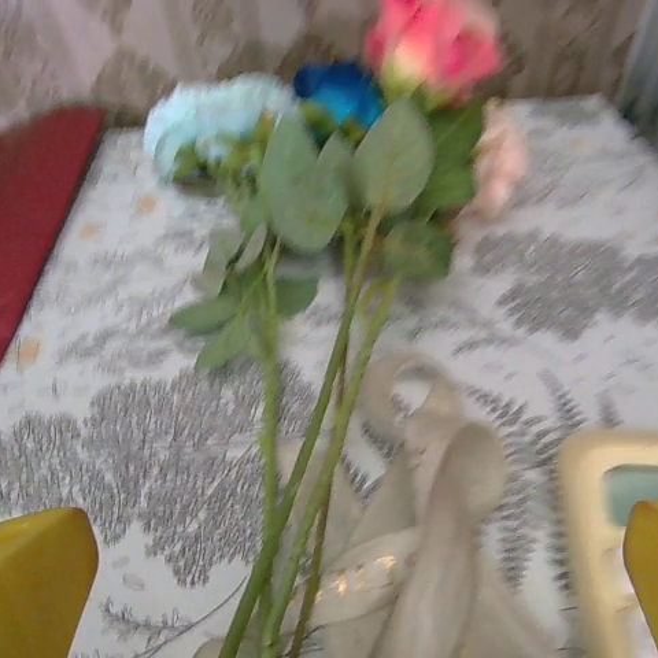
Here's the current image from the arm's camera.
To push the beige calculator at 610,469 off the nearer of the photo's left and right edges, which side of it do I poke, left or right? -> Left.
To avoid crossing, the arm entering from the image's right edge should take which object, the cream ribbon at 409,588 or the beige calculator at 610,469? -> The beige calculator.
